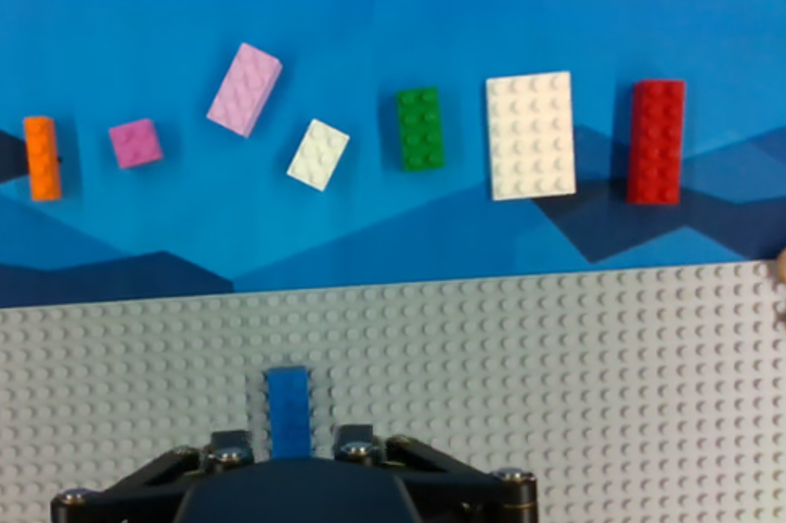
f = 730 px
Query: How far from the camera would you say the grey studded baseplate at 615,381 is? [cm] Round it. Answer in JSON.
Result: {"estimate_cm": 31}
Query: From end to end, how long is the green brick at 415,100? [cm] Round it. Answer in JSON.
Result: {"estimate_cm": 3}
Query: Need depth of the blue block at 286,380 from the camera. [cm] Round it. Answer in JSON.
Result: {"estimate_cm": 29}
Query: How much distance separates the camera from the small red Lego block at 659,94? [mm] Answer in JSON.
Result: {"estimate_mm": 285}
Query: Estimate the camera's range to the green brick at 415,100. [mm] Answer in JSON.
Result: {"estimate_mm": 287}
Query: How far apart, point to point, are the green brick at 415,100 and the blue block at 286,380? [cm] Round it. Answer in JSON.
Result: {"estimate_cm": 12}
